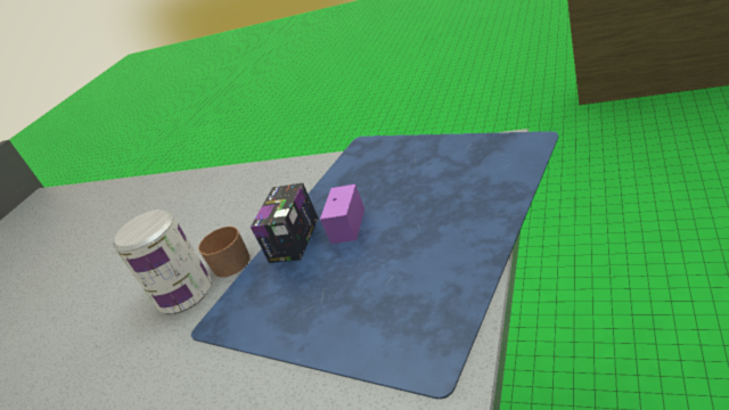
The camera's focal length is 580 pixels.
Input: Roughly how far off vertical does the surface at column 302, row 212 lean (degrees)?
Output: 0°
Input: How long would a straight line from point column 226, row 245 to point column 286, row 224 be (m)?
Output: 0.128 m
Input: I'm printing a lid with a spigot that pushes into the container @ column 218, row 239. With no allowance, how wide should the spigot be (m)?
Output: 0.052 m
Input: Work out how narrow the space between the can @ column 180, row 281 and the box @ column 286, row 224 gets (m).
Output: 0.077 m
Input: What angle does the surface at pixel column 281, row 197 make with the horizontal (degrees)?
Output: 0°
